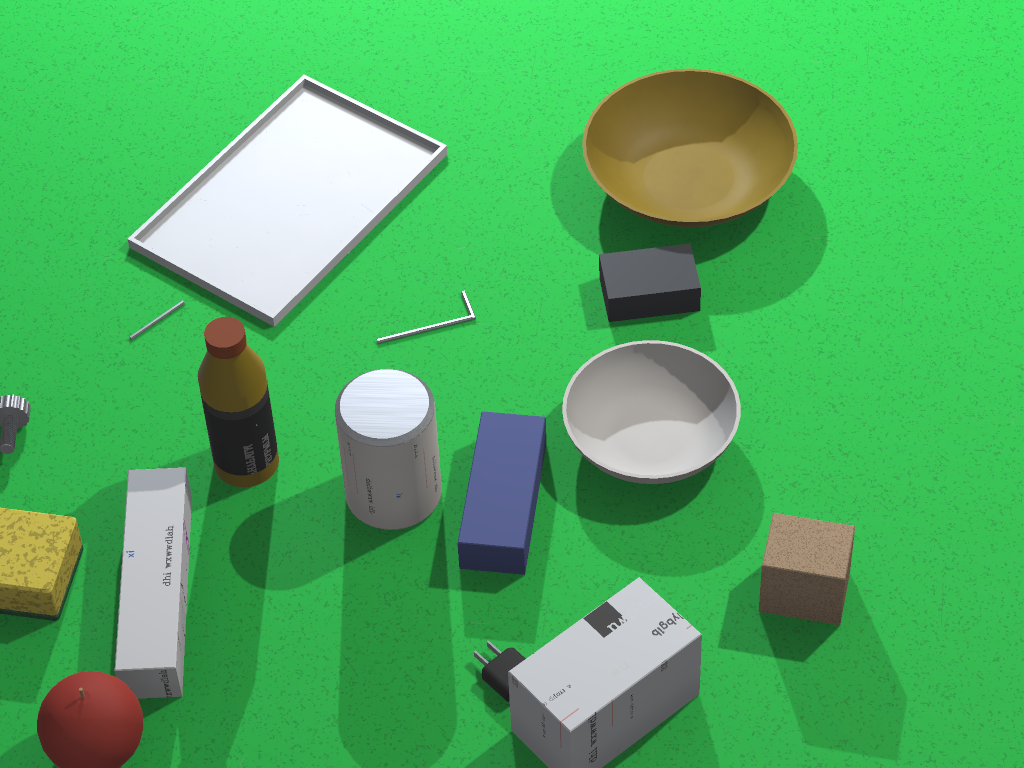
[request] Does a 0.041 metres opening suffice to grasp the box @ (x=806, y=568) across its width? True or false?
[reply] False.
[request] Quick check: the bottle @ (x=237, y=406) wider than 0.1 metres? True or false?
[reply] False.
[request] Please tell me the depth of the bolt @ (x=12, y=420) as seen from the camera. Report lengths in metres. Number only.
[reply] 2.13
